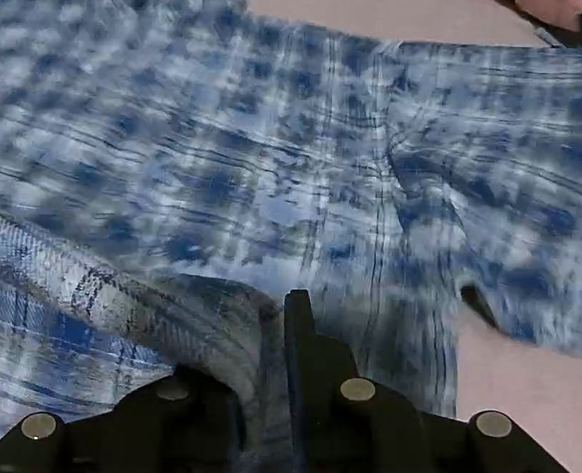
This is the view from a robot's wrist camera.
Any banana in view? Nope
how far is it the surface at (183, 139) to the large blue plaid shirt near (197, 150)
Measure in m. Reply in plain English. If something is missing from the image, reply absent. Just about 0.015 metres.
